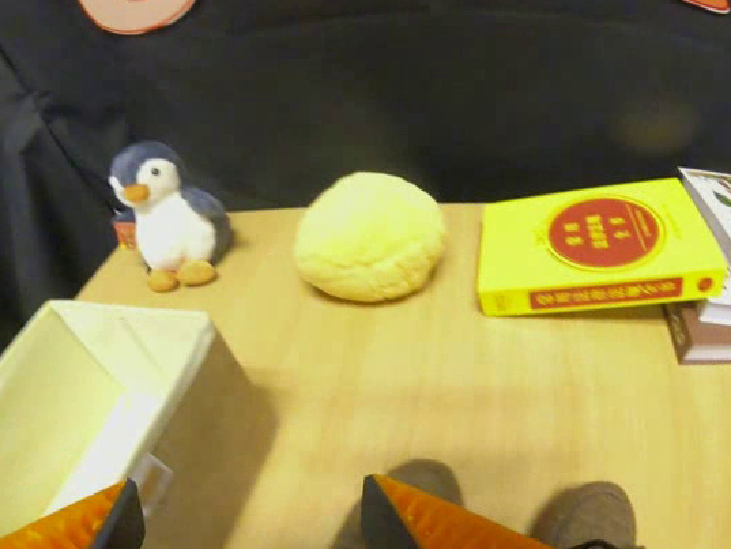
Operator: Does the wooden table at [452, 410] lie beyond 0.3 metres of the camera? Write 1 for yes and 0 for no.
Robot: 1
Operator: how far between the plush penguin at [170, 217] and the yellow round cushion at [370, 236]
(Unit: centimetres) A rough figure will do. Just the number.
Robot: 27
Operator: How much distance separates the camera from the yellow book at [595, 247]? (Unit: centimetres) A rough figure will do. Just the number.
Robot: 42
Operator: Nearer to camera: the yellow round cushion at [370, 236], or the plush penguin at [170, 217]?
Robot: yellow round cushion
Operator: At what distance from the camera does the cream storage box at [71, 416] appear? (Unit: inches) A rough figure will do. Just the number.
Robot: 14
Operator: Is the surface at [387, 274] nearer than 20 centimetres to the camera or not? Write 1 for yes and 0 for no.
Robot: 0
